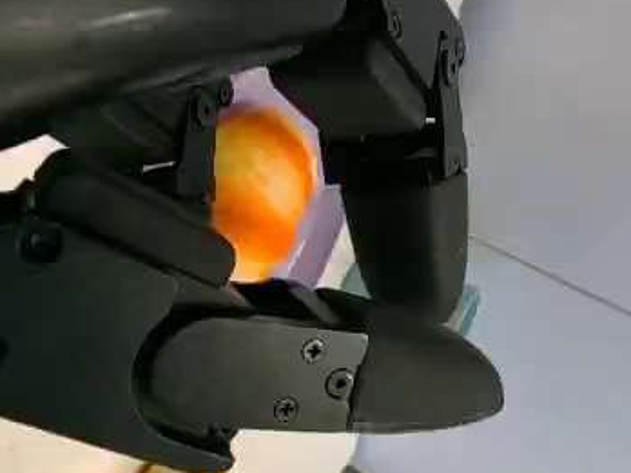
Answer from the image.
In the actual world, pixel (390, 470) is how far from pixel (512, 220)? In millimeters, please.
348 mm
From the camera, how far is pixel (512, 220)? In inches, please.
23.5 in
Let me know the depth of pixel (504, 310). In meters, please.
0.636 m
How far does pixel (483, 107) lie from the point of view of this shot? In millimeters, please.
570 mm
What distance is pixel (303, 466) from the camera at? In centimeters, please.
72.1 cm
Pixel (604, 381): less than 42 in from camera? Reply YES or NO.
YES
